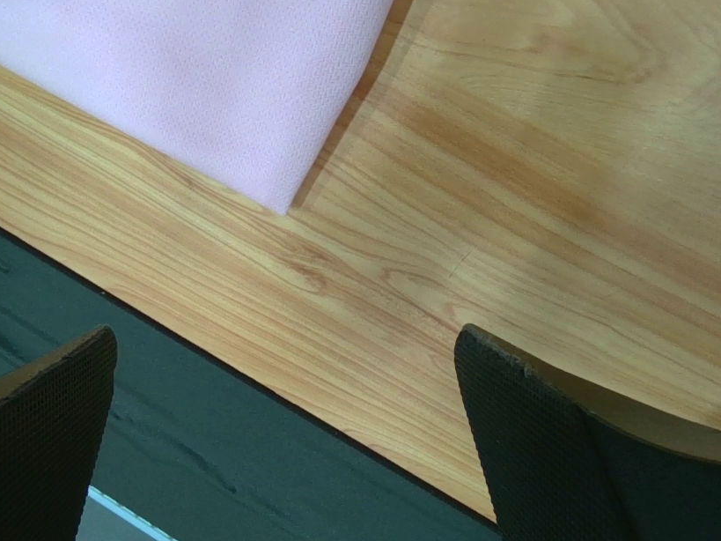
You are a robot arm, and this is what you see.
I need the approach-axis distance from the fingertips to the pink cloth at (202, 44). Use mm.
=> 92
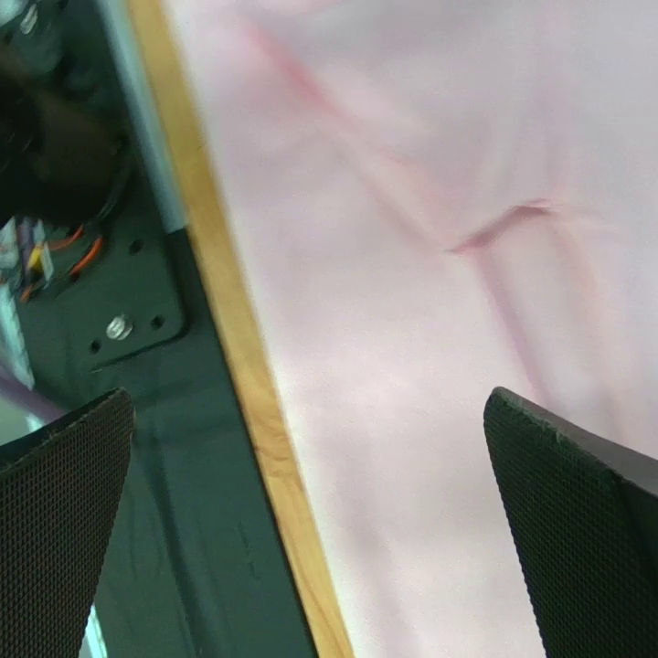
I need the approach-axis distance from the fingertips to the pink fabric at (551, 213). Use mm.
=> 110
